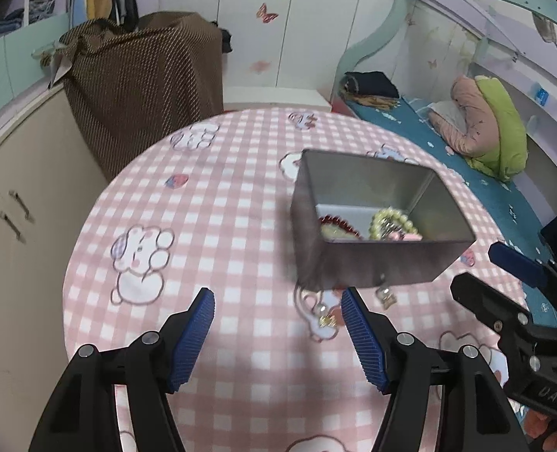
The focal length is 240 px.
camera depth of pixel x=257, y=148 = 30 centimeters
the brown dotted bag at x=143, y=76 camera range = 55 centimeters
the round pink checked table at x=221, y=223 depth from viewpoint = 22 centimeters
the grey metal tin at x=360, y=260 or pixel x=162, y=351 in front = pixel x=162, y=351
pixel x=168, y=193 depth estimate = 24 centimeters
estimated depth of pixel x=95, y=210 = 21 centimeters
